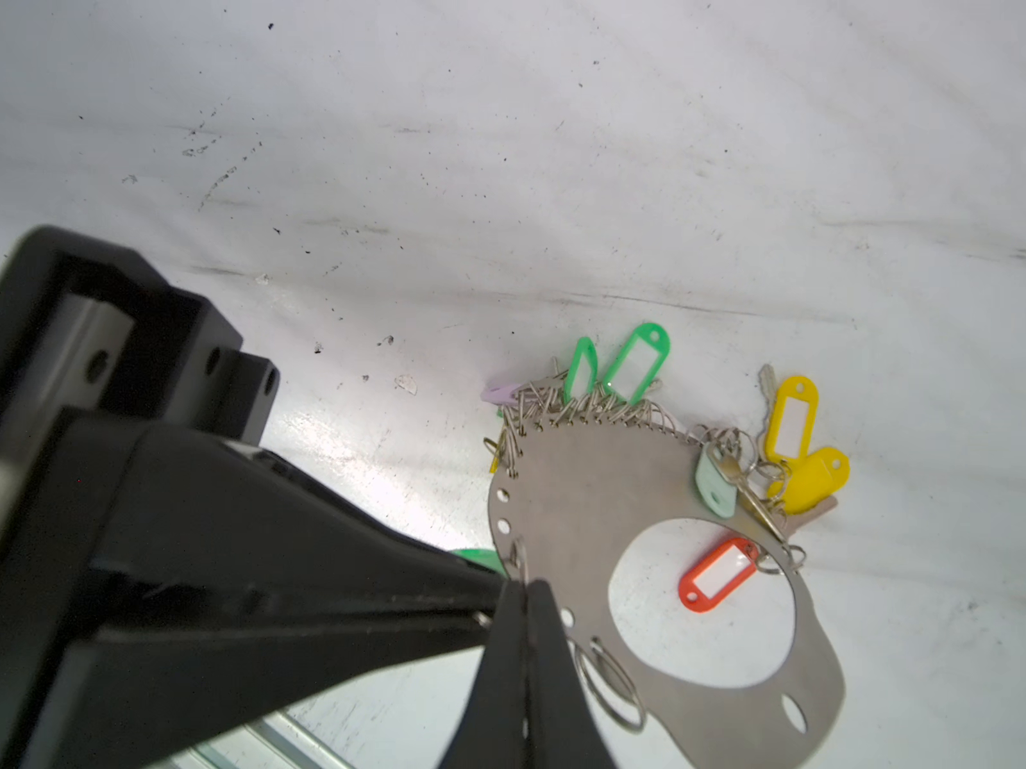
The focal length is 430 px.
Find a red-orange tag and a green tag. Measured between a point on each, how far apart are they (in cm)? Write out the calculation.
Red-orange tag: pixel (729, 564), depth ~ 23.8 cm
Green tag: pixel (635, 366), depth ~ 23.5 cm
Gap in the image plane ~ 11.5 cm
Depth gap = 23.8 - 23.5 = 0.3 cm
Straight-line distance = sqrt(gap in the image plane**2 + depth gap**2) = sqrt(11.5**2 + 0.3**2) = 11.5 cm
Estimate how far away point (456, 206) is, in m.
0.234
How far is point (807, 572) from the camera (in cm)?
23.8
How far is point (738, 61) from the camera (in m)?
0.231
